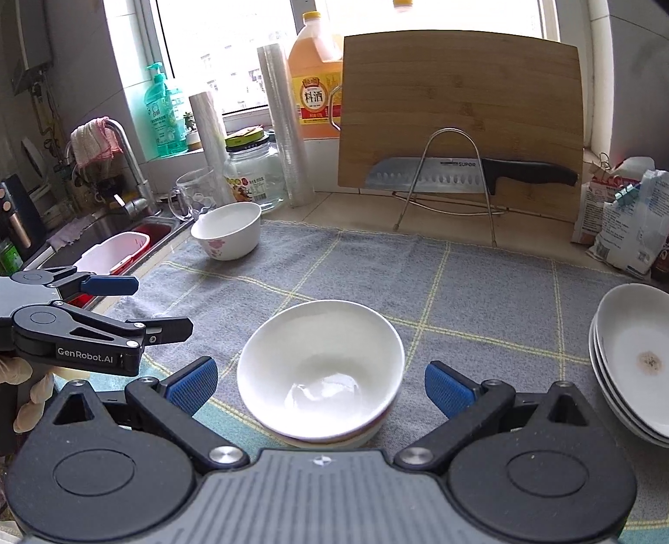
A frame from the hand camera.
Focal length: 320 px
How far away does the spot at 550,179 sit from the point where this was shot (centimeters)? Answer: Close to 32.2 cm.
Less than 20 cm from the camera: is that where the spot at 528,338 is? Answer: No
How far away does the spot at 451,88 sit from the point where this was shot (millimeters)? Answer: About 364 mm.
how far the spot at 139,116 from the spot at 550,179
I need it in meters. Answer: My estimate is 0.977 m.
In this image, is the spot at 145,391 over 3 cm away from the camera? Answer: Yes
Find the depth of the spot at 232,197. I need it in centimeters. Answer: About 60.6 cm.
